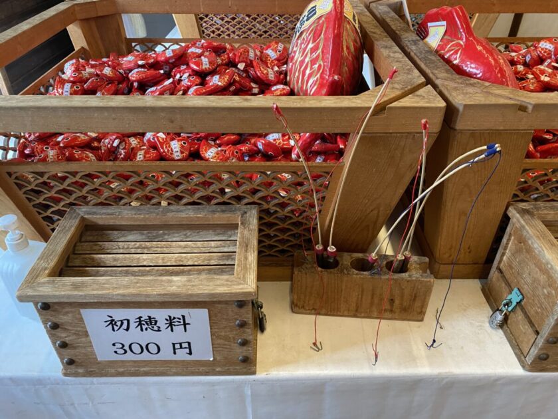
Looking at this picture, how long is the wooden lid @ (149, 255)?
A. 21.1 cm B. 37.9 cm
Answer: B
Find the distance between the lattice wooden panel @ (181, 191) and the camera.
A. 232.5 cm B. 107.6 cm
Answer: B
